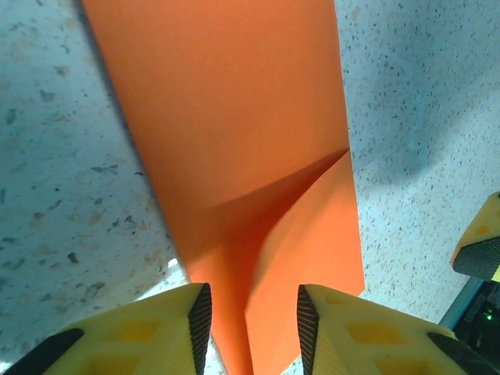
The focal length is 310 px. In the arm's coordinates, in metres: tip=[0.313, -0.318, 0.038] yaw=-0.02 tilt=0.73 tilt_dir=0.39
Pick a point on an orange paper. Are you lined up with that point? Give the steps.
Orange paper: pixel (228, 86)
Where the gripper would land if lowered straight down: (212, 269)
Error right in the image ≈ 0.008 m
Error up in the image ≈ 0.065 m
Image right, in the arm's axes = (cos(yaw), sin(yaw)) = (cos(-0.02), sin(-0.02)) = (1.000, -0.020)
Image up, in the arm's axes = (-sin(yaw), cos(yaw)) = (0.020, 1.000)
Move = error right × image right + error up × image up = 0.008 × (1.000, -0.020) + 0.065 × (0.020, 1.000) = (0.009, 0.065) m
Goal = tip + move = (0.313, -0.318) + (0.009, 0.065) = (0.322, -0.253) m
Distance to move = √(0.009² + 0.065²) = 0.066 m
Lined up (within 0.02 m)? 0.066 ≥ 0.02, so no
